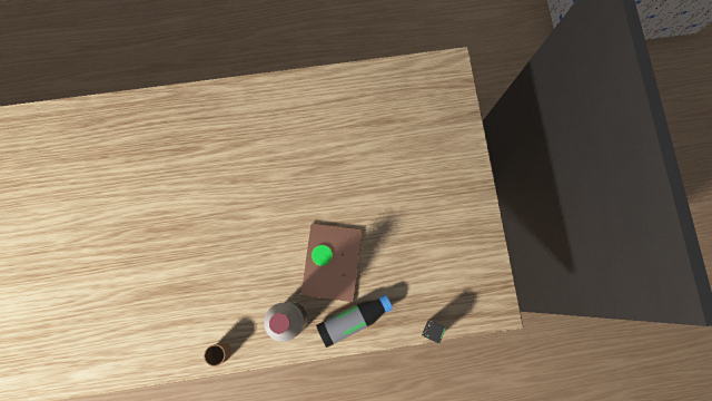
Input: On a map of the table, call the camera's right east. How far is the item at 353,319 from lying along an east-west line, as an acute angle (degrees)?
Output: 26
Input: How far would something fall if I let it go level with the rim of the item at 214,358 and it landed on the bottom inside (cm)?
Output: 4.5
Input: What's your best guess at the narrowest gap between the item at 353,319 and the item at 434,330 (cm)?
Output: 6.8
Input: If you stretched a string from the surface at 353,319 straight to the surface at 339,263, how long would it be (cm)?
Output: 10.7
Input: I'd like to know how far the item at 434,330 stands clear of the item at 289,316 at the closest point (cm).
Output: 20.8
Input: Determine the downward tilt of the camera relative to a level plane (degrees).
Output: 79
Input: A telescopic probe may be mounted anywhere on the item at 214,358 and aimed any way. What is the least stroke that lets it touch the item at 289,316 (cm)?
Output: 8.8
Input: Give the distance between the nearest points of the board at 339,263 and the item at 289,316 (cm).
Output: 1.4
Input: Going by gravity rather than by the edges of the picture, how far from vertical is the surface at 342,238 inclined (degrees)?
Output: 90
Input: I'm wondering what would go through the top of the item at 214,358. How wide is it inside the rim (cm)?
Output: 3.2
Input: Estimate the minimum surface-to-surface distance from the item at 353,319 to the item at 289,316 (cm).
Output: 1.7
